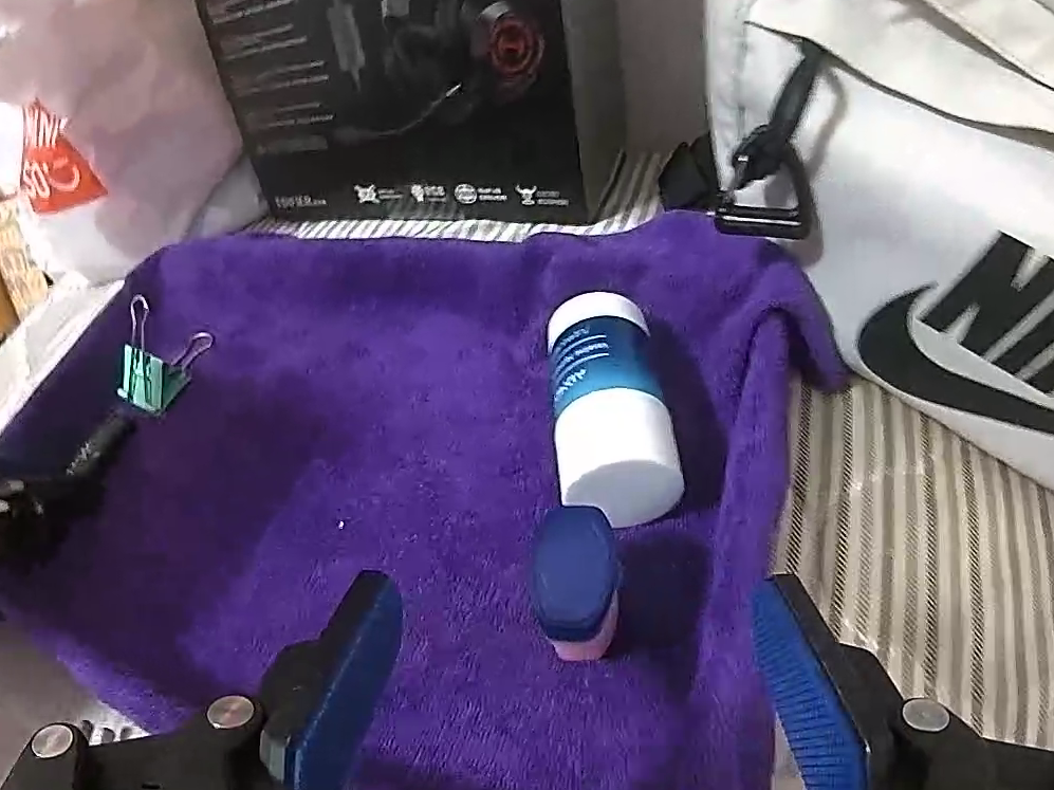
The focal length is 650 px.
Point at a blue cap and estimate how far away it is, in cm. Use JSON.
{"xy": [573, 576], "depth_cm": 15.4}
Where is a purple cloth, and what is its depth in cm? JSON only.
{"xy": [367, 415], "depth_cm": 24.6}
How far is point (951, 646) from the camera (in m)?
0.164
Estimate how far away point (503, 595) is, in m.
0.190
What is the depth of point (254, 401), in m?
0.259
